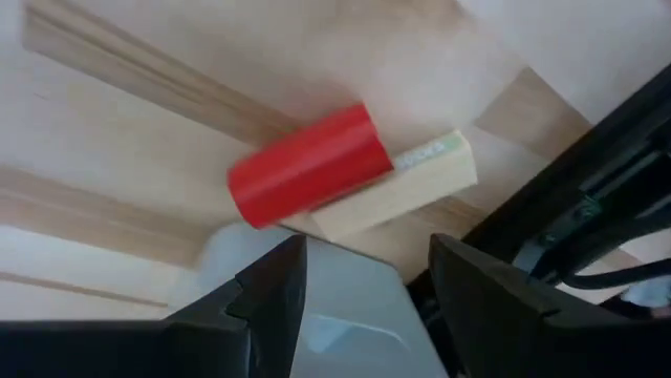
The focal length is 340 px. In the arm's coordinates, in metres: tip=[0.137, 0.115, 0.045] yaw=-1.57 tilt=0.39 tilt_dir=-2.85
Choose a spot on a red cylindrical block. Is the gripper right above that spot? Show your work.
Red cylindrical block: pixel (304, 166)
Going straight down, the gripper lands at: (359, 183)
Error right in the image: about -0.020 m
Error up in the image: about 0.008 m
Image right, in the arm's axes = (cos(yaw), sin(yaw)) = (cos(-1.57), sin(-1.57)) = (0.001, -1.000)
Image up, in the arm's axes = (-sin(yaw), cos(yaw)) = (1.000, 0.001)
Move = error right * image right + error up * image up = -0.020 * (0.001, -1.000) + 0.008 * (1.000, 0.001) = (0.008, 0.020) m
Target = tip + move = (0.137, 0.115) + (0.008, 0.020) = (0.145, 0.135) m
Distance to move = sqrt(0.008^2 + 0.020^2) = 0.022 m
Lined up (within 0.02 m)? 0.022 >= 0.02, so no
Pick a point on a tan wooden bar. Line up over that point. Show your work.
Tan wooden bar: pixel (404, 188)
Going straight down, the gripper lands at: (359, 183)
Error right in the image: about 0.024 m
Error up in the image: about -0.019 m
Image right, in the arm's axes = (cos(yaw), sin(yaw)) = (cos(-1.57), sin(-1.57)) = (0.001, -1.000)
Image up, in the arm's axes = (-sin(yaw), cos(yaw)) = (1.000, 0.001)
Move = error right * image right + error up * image up = 0.024 * (0.001, -1.000) + (-0.019) * (1.000, 0.001) = (-0.019, -0.024) m
Target = tip + move = (0.137, 0.115) + (-0.019, -0.024) = (0.118, 0.091) m
Distance to move = sqrt((-0.019)^2 + (-0.024)^2) = 0.031 m
Lined up before the move (within 0.02 m)? 0.031 >= 0.02, so no
